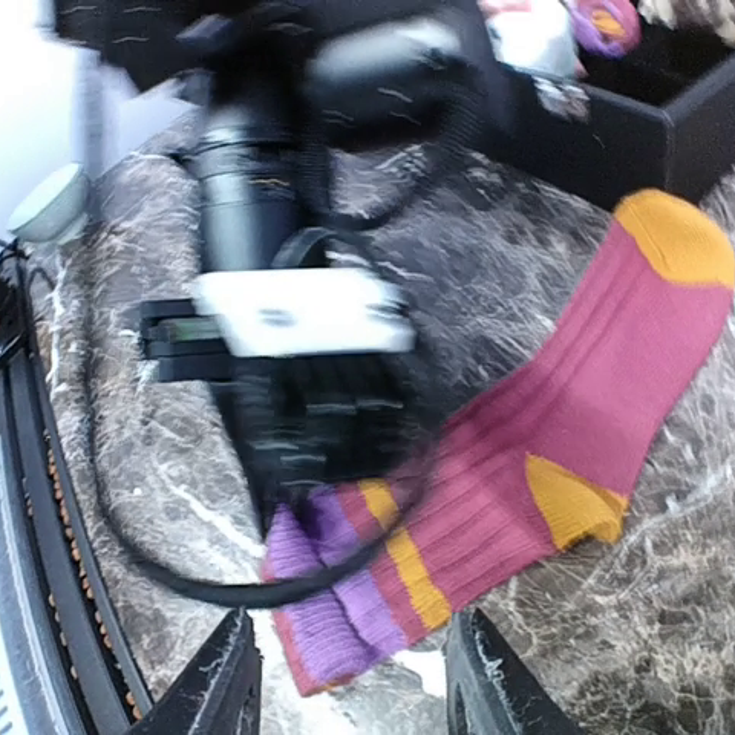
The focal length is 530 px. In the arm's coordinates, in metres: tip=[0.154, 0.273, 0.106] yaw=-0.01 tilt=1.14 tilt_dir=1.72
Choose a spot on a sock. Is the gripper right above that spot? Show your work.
Sock: at (541, 458)
Spot straight below the gripper: (441, 671)
Gap right in the picture: about 0.047 m
Gap up in the picture: about 0.077 m
Picture right, in the arm's axes = (cos(yaw), sin(yaw)) = (cos(-0.01), sin(-0.01)) = (1.000, -0.010)
Picture up, in the arm's axes = (-sin(yaw), cos(yaw)) = (0.010, 1.000)
Move = gap right * picture right + gap up * picture up = 0.047 * (1.000, -0.010) + 0.077 * (0.010, 1.000) = (0.048, 0.077) m
Target = tip + move = (0.154, 0.273) + (0.048, 0.077) = (0.202, 0.350) m
Distance to move = sqrt(0.048^2 + 0.077^2) = 0.091 m
Lined up (within 0.02 m)? 0.091 >= 0.02, so no
